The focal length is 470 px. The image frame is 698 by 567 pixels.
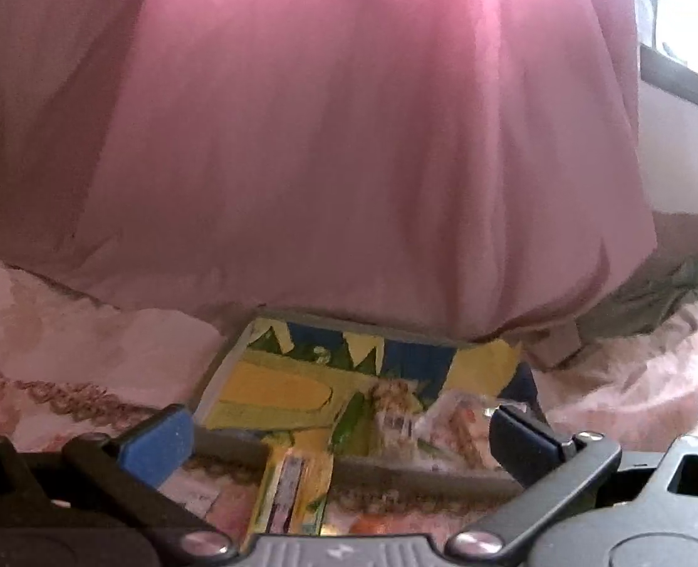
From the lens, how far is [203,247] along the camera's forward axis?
0.684 m

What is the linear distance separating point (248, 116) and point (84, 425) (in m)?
0.468

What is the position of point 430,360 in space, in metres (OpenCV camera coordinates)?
(0.102, 0.097, 0.577)

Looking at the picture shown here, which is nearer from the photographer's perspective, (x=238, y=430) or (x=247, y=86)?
(x=238, y=430)

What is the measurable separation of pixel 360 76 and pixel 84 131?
0.439 metres

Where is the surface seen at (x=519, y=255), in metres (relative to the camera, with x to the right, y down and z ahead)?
(0.232, -0.039, 0.606)

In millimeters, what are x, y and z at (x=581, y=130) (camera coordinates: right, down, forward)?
(323, -216, 568)

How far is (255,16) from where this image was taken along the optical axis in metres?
0.582

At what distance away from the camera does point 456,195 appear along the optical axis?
0.597 m

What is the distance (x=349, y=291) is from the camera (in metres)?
0.659

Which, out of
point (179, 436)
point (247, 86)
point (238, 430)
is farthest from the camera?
point (247, 86)

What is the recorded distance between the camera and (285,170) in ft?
2.180

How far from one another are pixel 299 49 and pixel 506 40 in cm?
29.4

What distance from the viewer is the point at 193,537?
0.199ft

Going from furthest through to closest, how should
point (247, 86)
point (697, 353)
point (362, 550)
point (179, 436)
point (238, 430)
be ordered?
point (247, 86), point (697, 353), point (238, 430), point (179, 436), point (362, 550)

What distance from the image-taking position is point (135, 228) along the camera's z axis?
67.2 centimetres

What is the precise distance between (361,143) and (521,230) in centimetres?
25.3

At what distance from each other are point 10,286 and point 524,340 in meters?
0.704

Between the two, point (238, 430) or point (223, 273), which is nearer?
point (238, 430)

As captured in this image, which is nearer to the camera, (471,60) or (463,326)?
(471,60)

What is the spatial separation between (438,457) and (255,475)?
168 mm

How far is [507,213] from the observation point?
1.962 ft

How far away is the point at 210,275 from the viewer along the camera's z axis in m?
0.679
